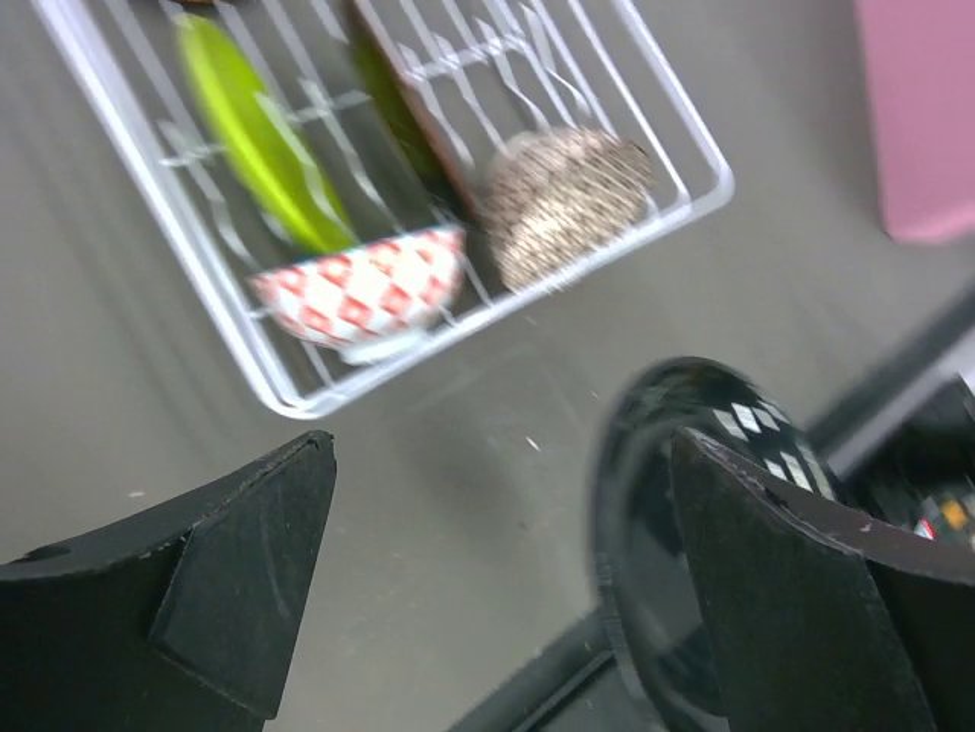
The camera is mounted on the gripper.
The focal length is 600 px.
Considering only the image's vertical axis, the way the red-patterned bowl at <367, 304> lies from the beige patterned bowl at <567, 189> is down.
In this photo, the way the red-patterned bowl at <367, 304> must go, left or right, to reach the beige patterned bowl at <567, 189> is right.
In camera directions, the red-patterned bowl at <367, 304> must be moved to the dish rack at <498, 69> by 0.065 metres right, 0.202 metres up and 0.173 metres forward.
